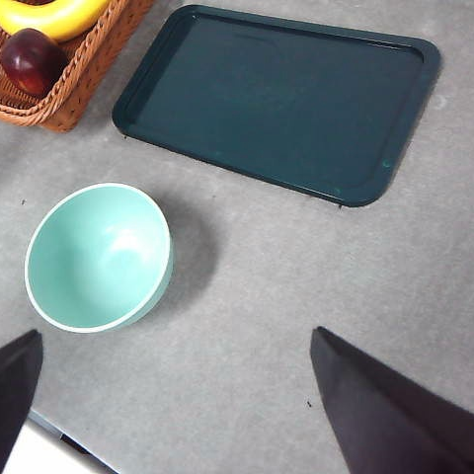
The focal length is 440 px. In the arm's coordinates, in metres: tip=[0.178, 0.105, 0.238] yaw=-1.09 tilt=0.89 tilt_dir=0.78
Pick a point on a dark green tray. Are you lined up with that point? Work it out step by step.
Dark green tray: at (278, 98)
Where the gripper would land if lowered vertically: (283, 415)
Gap right in the picture ≈ 0.025 m
Gap up in the picture ≈ 0.263 m
Picture right, in the arm's axes = (cos(yaw), sin(yaw)) = (cos(-1.09), sin(-1.09)) = (0.462, -0.887)
Picture up, in the arm's axes = (-sin(yaw), cos(yaw)) = (0.887, 0.462)
Move = gap right × picture right + gap up × picture up = 0.025 × (0.462, -0.887) + 0.263 × (0.887, 0.462) = (0.245, 0.099) m
Target = tip + move = (0.178, 0.105) + (0.245, 0.099) = (0.423, 0.204) m
Length of the move = √(0.245² + 0.099²) = 0.264 m
Lined up (within 0.02 m)? 0.264 ≥ 0.02, so no
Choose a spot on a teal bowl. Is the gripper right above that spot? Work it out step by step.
Teal bowl: at (100, 260)
Where the gripper would land if lowered vertically: (283, 415)
Gap right in the picture ≈ -0.141 m
Gap up in the picture ≈ 0.125 m
Picture right, in the arm's axes = (cos(yaw), sin(yaw)) = (cos(-1.09), sin(-1.09)) = (0.462, -0.887)
Picture up, in the arm's axes = (-sin(yaw), cos(yaw)) = (0.887, 0.462)
Move = gap right × picture right + gap up × picture up = -0.141 × (0.462, -0.887) + 0.125 × (0.887, 0.462) = (0.046, 0.183) m
Target = tip + move = (0.178, 0.105) + (0.046, 0.183) = (0.224, 0.288) m
Length of the move = √(0.046² + 0.183²) = 0.189 m
Lined up (within 0.02 m)? 0.189 ≥ 0.02, so no
